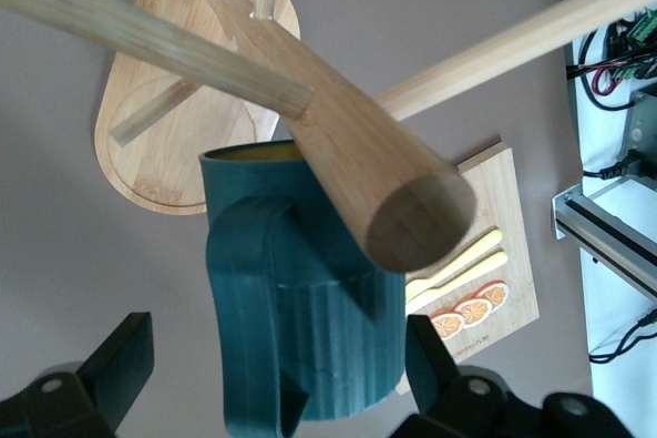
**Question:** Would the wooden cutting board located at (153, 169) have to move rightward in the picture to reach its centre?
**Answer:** yes

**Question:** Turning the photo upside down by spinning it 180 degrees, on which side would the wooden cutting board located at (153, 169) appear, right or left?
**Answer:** right

